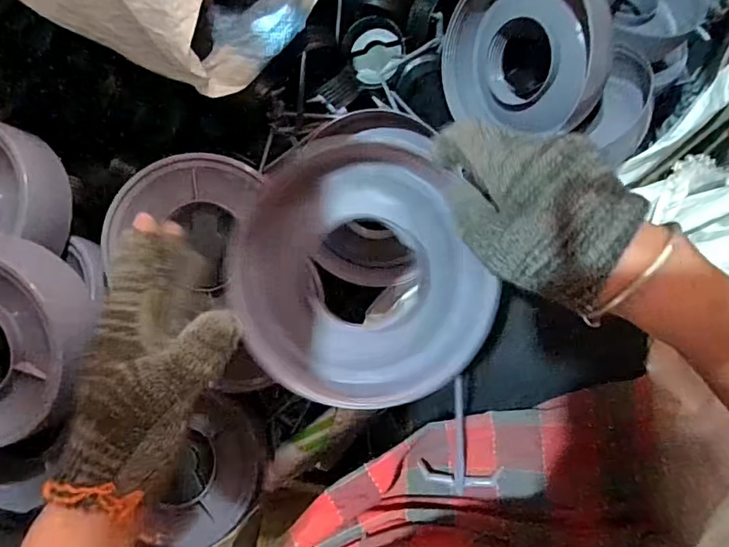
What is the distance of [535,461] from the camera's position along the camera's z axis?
376mm

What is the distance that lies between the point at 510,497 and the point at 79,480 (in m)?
0.30

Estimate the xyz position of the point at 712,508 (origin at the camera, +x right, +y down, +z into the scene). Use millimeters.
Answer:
(250, 169, 352)

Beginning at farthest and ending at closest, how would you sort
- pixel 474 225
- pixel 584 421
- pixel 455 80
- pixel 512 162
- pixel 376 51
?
1. pixel 376 51
2. pixel 455 80
3. pixel 584 421
4. pixel 474 225
5. pixel 512 162

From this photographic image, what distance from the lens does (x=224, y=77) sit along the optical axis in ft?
1.57

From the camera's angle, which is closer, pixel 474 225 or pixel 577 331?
pixel 474 225

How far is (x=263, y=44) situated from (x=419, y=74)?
16.3cm

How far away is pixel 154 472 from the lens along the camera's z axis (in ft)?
0.80

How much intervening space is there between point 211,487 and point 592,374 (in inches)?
13.64

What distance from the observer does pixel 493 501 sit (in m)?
0.38

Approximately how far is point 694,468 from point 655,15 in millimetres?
471

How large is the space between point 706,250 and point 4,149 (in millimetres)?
672

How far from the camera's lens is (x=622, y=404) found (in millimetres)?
404

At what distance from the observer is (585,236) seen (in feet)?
0.76

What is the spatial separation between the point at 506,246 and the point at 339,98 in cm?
35.9

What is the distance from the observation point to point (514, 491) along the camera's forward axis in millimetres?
378

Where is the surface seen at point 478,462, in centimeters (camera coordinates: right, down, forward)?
(9.1, 15.1, 39.1)

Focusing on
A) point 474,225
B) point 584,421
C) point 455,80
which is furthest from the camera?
point 455,80

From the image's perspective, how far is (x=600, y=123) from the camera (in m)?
0.48

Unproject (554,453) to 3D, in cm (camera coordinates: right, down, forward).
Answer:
(14.6, 13.8, 37.6)

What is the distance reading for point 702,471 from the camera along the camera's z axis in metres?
0.36

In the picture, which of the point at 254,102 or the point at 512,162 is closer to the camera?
the point at 512,162

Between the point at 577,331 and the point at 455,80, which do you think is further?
the point at 455,80
